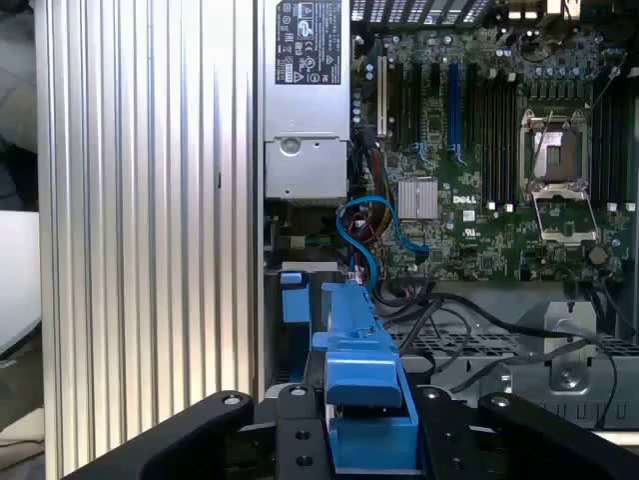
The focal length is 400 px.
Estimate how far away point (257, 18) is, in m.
0.310
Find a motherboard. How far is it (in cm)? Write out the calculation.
Location: (484, 120)
Edge pixels: (492, 280), (495, 29)
Span in the image = sqrt((495 - 492)^2 + (280 - 29)^2) = 251 px
Actual span: about 28.4 cm
Distance = focal length * actual span / span in the image = 400 * 28.4 / 251 = 45.3 cm
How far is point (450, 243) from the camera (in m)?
0.453
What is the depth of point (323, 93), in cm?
30.2
